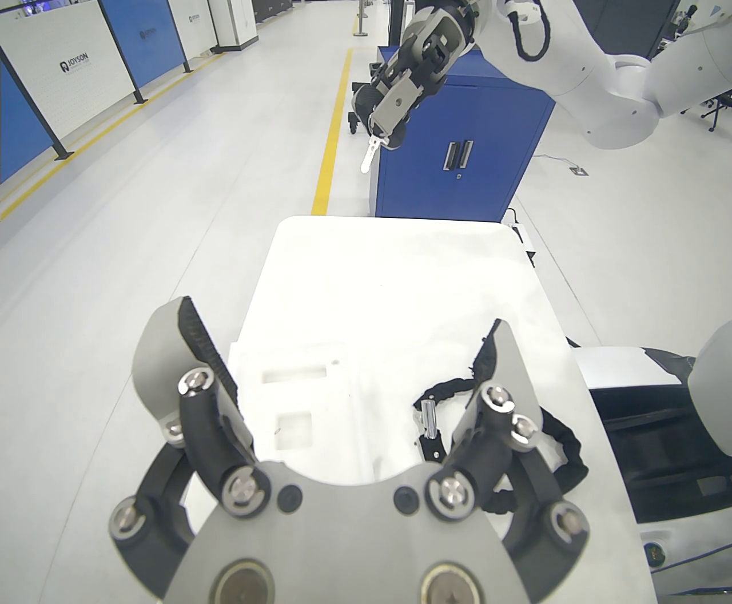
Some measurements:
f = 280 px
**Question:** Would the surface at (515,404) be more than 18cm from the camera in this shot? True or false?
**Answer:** false

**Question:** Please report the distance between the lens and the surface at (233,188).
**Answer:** roughly 192.8cm

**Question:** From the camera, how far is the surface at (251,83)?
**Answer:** roughly 345.9cm

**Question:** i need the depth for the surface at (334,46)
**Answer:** roughly 466.2cm

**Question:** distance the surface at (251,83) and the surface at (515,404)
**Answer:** roughly 469.8cm

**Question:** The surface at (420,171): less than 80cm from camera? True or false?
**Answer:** false

